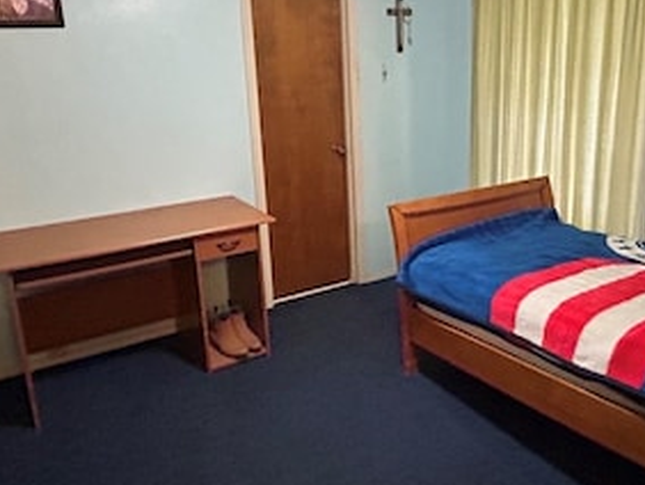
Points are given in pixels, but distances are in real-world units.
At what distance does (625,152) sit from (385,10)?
169cm

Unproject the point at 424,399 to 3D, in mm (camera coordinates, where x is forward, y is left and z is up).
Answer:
(2615, -469, -686)

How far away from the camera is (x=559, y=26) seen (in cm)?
298

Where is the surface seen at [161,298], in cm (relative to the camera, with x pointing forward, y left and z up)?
(331, 86, -29)

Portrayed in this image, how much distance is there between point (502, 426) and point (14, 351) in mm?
2353

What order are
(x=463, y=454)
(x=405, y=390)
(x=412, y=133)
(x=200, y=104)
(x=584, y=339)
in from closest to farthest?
(x=584, y=339) < (x=463, y=454) < (x=405, y=390) < (x=200, y=104) < (x=412, y=133)

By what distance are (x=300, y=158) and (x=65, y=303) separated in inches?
59.6

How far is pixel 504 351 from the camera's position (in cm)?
219

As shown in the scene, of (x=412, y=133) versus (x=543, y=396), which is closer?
(x=543, y=396)

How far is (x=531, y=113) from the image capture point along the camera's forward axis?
3.28 m

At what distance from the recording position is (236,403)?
2.70 metres

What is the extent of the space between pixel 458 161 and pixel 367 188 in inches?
29.1

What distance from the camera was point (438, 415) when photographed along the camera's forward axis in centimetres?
249

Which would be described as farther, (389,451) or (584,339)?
(389,451)

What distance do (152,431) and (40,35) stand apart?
6.11 ft

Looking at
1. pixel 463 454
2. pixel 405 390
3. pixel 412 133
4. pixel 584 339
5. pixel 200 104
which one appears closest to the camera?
pixel 584 339

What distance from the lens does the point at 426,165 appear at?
404 centimetres

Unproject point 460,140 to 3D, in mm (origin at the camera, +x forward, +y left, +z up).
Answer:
(3985, -990, 724)

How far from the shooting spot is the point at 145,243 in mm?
2677

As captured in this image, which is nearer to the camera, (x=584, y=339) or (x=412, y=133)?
(x=584, y=339)

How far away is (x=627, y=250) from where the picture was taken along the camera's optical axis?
248 cm

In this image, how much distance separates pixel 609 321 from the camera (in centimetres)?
186

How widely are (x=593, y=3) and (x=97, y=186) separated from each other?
2.69 meters
